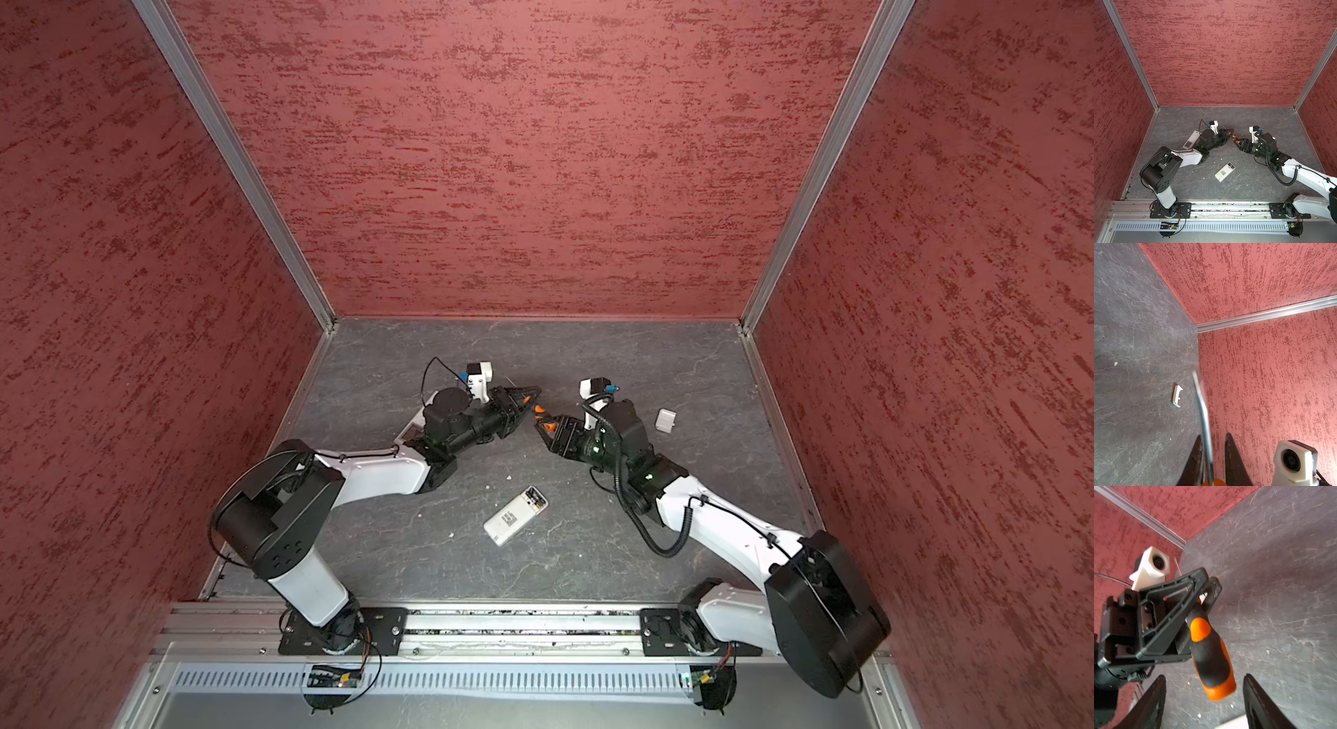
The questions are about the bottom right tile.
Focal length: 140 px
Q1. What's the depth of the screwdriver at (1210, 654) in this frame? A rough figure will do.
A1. I'd estimate 92 mm.

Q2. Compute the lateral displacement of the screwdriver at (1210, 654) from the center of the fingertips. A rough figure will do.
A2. 7 mm right, approximately.

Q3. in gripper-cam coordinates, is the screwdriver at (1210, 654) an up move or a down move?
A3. Shift up.

